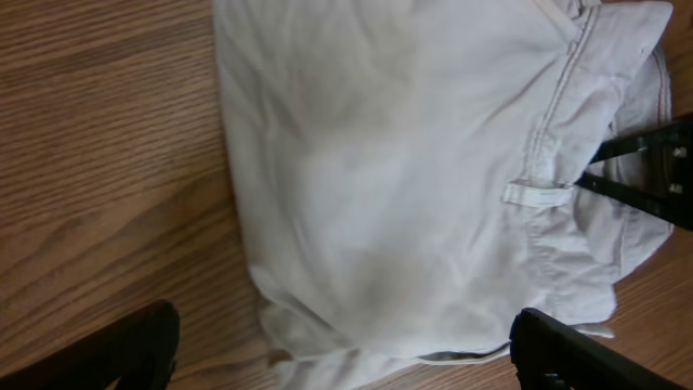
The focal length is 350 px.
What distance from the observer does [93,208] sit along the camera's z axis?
217 mm

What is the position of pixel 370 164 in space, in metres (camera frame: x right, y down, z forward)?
(0.015, -0.022, 0.237)

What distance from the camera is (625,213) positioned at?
0.28m

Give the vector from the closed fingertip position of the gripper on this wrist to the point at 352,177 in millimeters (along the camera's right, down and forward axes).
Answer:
(4, -47, 138)

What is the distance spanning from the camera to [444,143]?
25.0 centimetres

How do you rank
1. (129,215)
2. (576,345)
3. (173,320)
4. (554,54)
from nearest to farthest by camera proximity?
(576,345) < (173,320) < (129,215) < (554,54)

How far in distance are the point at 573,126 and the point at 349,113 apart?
17.0 centimetres

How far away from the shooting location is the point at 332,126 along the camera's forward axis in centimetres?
23.2

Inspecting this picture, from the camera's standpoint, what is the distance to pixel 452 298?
26.1cm

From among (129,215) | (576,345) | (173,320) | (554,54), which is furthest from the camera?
(554,54)

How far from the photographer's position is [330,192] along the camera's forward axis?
0.23 meters

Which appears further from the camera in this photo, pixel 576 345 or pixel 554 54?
pixel 554 54

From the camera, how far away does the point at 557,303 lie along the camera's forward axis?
27.5 cm

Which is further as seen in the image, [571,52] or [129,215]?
[571,52]

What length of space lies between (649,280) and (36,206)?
0.47m

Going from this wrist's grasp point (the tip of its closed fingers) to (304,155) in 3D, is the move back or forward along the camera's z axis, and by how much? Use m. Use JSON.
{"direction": "forward", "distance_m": 0.133}

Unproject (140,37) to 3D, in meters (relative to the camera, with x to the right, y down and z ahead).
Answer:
(-0.127, -0.097, 0.212)

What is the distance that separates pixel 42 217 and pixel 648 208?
383 millimetres

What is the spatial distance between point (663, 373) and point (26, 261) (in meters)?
0.52

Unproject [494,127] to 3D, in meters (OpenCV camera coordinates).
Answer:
(0.107, -0.051, 0.256)

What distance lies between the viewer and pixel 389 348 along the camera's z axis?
0.25 m

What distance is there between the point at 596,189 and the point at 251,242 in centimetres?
24.9

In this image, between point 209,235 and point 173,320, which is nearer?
point 173,320

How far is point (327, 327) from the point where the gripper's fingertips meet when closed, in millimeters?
164

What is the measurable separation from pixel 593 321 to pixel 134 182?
1.194ft

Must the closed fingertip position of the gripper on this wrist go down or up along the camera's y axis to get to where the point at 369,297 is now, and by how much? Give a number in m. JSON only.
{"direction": "down", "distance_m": 0.038}

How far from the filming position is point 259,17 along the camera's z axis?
224 millimetres
